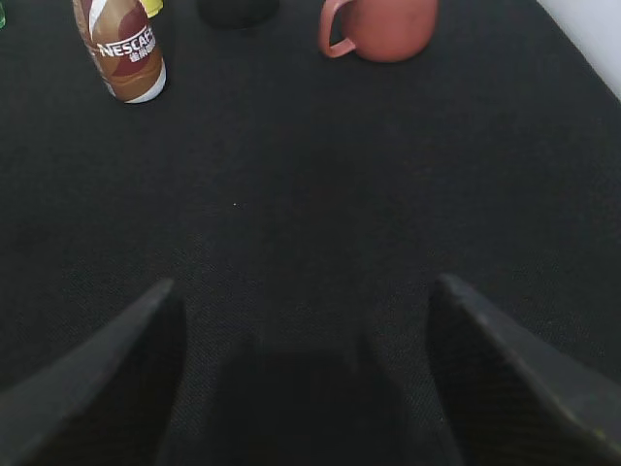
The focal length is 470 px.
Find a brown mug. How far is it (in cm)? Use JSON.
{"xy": [383, 26], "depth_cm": 35.6}
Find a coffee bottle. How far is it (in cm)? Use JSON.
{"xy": [121, 48], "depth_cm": 32.4}
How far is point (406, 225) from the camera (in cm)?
28.5
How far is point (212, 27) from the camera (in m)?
0.430
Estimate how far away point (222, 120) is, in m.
0.355
